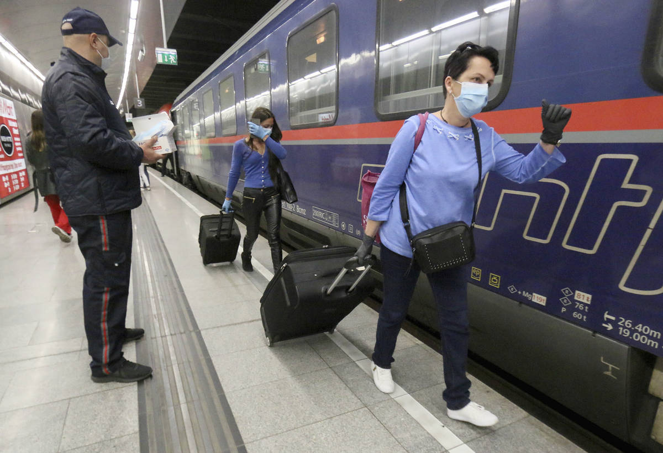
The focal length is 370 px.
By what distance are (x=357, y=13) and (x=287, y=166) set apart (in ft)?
7.00

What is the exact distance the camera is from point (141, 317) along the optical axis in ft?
10.1

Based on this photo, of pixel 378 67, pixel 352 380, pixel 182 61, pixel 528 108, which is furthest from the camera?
pixel 182 61

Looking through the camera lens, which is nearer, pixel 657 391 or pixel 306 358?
pixel 657 391

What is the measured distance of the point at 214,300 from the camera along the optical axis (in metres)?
3.39

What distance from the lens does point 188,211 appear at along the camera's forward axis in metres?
7.73

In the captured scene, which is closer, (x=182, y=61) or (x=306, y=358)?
(x=306, y=358)

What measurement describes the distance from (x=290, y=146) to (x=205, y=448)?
3.51m

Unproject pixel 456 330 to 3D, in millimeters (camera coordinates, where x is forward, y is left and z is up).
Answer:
(1793, -607, -508)

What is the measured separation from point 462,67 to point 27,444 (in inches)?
104

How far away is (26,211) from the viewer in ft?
27.2

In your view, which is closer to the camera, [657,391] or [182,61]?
[657,391]

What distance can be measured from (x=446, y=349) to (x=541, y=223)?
790 millimetres

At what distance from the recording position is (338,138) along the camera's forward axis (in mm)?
3504

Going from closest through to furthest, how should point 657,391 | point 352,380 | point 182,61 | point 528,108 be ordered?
1. point 657,391
2. point 528,108
3. point 352,380
4. point 182,61

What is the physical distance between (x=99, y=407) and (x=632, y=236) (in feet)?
8.87

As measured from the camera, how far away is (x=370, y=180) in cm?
200

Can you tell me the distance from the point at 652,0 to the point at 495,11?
756 mm

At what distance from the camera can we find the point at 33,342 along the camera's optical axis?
8.74 feet

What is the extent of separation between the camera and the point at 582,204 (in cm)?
166

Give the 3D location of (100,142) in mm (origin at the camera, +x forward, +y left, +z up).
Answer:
(1866, 1170, 425)

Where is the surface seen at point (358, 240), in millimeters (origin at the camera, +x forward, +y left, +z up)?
(3352, -244, -128)

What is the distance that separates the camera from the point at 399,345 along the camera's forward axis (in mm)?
2635
